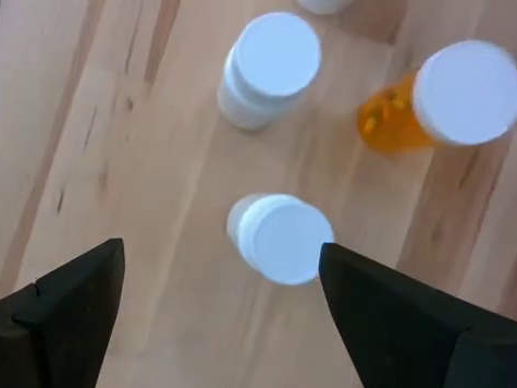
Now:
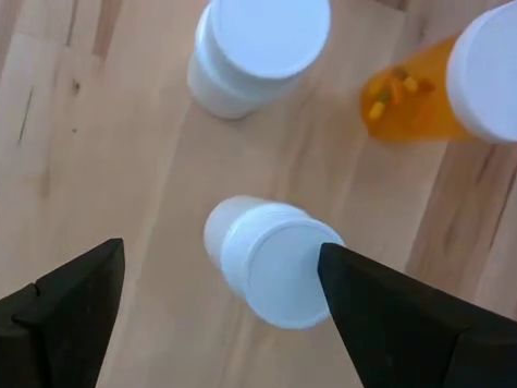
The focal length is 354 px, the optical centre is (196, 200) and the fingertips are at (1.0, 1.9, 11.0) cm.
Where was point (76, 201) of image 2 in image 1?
[125, 196]
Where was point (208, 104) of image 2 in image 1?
[232, 118]
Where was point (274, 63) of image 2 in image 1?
[281, 84]
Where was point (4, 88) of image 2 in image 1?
[76, 107]
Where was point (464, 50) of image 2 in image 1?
[424, 78]
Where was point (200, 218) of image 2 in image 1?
[224, 212]
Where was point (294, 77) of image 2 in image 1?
[297, 95]
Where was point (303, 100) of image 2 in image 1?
[310, 116]
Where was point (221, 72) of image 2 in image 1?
[241, 91]
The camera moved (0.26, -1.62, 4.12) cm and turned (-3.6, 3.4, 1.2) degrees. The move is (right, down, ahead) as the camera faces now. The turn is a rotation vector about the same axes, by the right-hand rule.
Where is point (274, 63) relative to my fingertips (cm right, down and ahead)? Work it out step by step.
Match in image 1: (281, 84)
Lens distortion: small
Corrected for the turn = (281, 84) rotated by (3.6, -3.4, -1.2) degrees = (258, 59)
Shift in x = 258 - 274 = -16 px
Pixels from centre = 258 - 196 = 62 px
Depth = (focal length · move right - pixels from centre · move ahead) / shift = (354 · 0.26 - 62 · 4.12) / (-16) = (92.04 - 255.44) / (-16) = -163.4 / (-16) = 10.2 cm
Right of the camera = (x - centre x) · depth / focal length = (274 - 196) · 10.2 / 354 = 2.2 cm
Down from the camera = (y - centre y) · depth / focal length = (63 - 200) · 10.2 / 354 = -3.9 cm
Offset = (right, down, depth) - fingertips = (2.2, -3.9, 10.2) - (1.0, 1.9, 11.0) = (1.2, -5.8, -0.8) cm
Between the fingers? no
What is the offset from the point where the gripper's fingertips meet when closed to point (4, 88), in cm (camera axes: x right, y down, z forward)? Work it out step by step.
Match in image 1: (76, 107)
Lens distortion: small
Corrected for the turn = (76, 107) rotated by (3.6, -3.4, -1.2) degrees = (47, 83)
Shift in x = 47 - 4 = 43 px
Pixels from centre = 47 - 196 = -149 px
Depth = (focal length · move right - pixels from centre · move ahead) / shift = (354 · 0.26 - (-149) · 4.12) / 43 = (92.04 - (-613.88)) / 43 = 705.92 / 43 = 16.4 cm
Right of the camera = (x - centre x) · depth / focal length = (4 - 196) · 16.4 / 354 = -8.9 cm
Down from the camera = (y - centre y) · depth / focal length = (88 - 200) · 16.4 / 354 = -5.2 cm
Offset = (right, down, depth) - fingertips = (-8.9, -5.2, 16.4) - (1.0, 1.9, 11.0) = (-9.9, -7.1, 5.4) cm
Between the fingers? no
